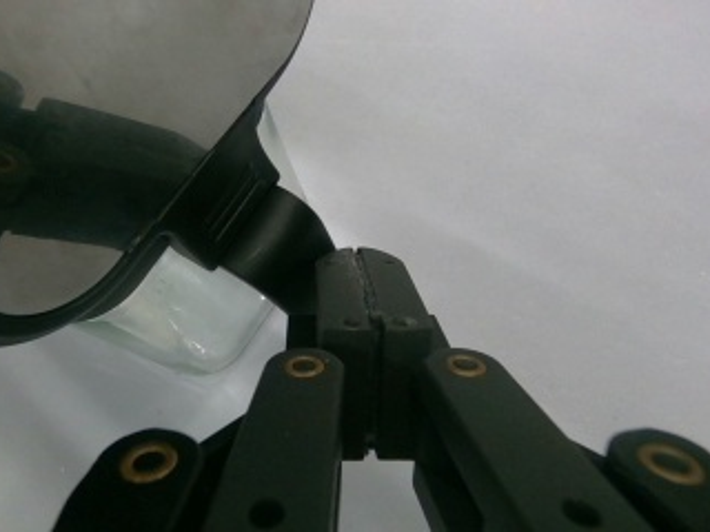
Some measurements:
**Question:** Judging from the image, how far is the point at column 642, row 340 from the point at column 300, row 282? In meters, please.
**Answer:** 0.104 meters

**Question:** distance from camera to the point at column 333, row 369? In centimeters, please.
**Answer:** 6.9 centimeters

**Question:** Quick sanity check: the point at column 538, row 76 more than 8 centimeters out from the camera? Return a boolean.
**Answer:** true

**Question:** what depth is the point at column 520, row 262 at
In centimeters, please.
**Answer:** 15.6 centimeters

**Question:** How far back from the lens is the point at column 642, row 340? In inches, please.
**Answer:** 5.6 inches

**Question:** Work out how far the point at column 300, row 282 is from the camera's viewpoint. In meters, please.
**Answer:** 0.096 meters

